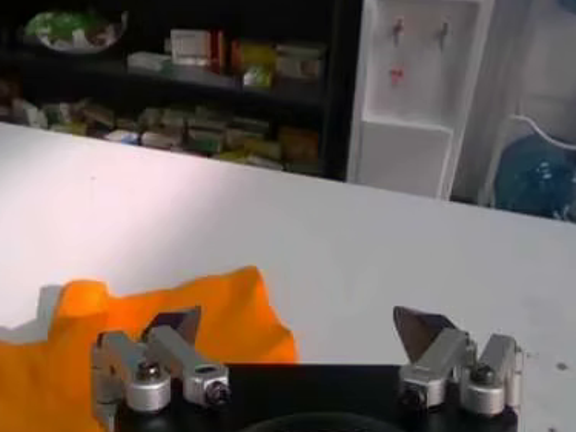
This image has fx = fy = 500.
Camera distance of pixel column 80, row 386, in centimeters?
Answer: 26.5 cm
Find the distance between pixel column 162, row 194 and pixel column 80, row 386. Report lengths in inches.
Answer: 7.4 in
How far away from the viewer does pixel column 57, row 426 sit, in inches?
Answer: 9.7 in
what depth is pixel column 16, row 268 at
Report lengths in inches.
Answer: 13.4 in
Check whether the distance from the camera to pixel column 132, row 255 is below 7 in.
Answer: no
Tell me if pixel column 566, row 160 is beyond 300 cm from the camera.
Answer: no
